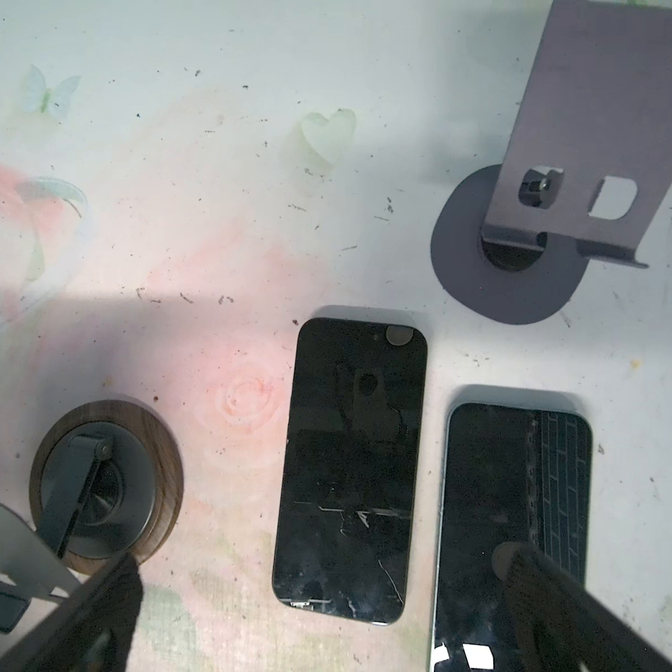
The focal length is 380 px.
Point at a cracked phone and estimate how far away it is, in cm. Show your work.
Location: (340, 563)
Endpoints: (284, 464), (415, 477)
Size in the image = √((415 - 284)² + (477 - 464)²) = 132 px
Physical size ≈ 7.2 cm
Distance = focal length × physical size / size in the image = 380 × 7.2 / 132 = 20.7 cm
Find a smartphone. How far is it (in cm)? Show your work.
Location: (516, 463)
Endpoints: (440, 536), (585, 546)
Size in the image = √((585 - 440)² + (546 - 536)²) = 145 px
Physical size ≈ 7.1 cm
Distance = focal length × physical size / size in the image = 380 × 7.1 / 145 = 18.6 cm
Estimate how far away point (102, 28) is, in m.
0.26
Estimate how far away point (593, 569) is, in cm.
19.6
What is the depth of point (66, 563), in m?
0.22
